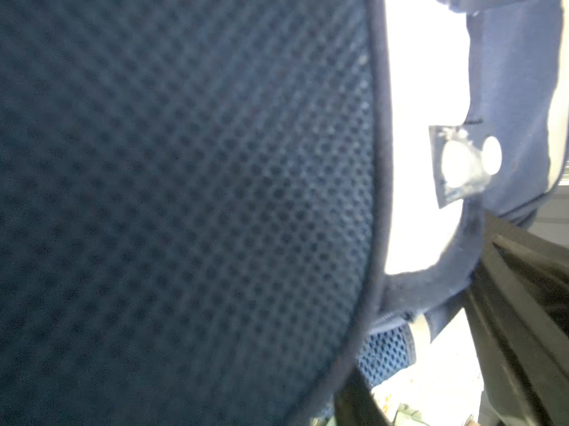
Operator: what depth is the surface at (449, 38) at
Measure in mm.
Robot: The depth is 58 mm.
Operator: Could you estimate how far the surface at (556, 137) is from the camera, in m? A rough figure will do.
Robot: The depth is 0.11 m.
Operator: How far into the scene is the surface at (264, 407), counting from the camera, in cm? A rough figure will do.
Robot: That's 5 cm.
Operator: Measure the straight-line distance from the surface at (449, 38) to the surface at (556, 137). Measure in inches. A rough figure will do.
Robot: Just about 4 in.
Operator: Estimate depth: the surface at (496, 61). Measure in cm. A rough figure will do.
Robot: About 7 cm.
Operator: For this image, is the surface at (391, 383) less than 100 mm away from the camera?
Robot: no
